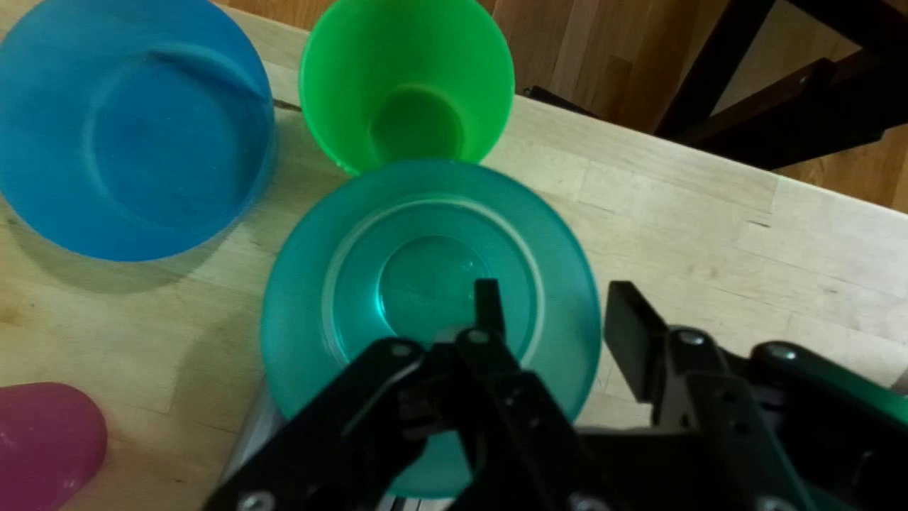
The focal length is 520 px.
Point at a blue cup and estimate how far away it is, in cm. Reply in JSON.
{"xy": [137, 111], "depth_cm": 26.1}
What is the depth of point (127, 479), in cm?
26.3
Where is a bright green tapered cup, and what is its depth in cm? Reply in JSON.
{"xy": [408, 66], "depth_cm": 24.6}
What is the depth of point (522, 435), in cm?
8.6
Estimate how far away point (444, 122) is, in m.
0.268
